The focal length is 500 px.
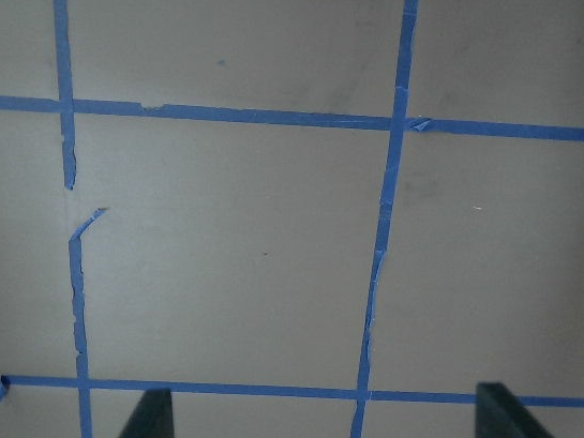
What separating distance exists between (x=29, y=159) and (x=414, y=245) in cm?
30.1

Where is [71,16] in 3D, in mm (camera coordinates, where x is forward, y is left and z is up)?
(337, 151, 139)

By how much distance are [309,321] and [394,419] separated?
12.6cm

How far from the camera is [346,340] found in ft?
1.381

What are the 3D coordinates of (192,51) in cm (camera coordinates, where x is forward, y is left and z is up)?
(34.7, 7.0, 11.7)

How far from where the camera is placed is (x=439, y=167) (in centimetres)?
37.8

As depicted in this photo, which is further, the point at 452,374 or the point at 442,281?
the point at 452,374

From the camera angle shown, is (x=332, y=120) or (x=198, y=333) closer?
(x=332, y=120)

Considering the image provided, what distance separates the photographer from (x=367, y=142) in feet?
1.217

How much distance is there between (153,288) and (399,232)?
0.202 metres

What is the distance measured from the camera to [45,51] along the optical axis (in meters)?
0.343

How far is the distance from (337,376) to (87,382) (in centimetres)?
21.5

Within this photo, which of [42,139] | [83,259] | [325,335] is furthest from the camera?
[325,335]

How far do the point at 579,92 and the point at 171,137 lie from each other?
11.78 inches

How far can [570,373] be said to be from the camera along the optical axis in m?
0.438

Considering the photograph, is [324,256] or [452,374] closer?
[324,256]

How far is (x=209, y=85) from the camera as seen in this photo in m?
0.354

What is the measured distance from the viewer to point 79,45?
34.3 cm

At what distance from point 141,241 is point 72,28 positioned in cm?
16.1

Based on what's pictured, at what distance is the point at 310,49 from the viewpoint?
34.9 centimetres

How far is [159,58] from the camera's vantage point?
34.8 centimetres

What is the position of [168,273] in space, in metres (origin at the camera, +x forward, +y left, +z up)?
(0.397, 0.099, -0.044)

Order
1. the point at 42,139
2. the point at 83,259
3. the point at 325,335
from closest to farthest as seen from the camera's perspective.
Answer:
the point at 42,139 → the point at 83,259 → the point at 325,335
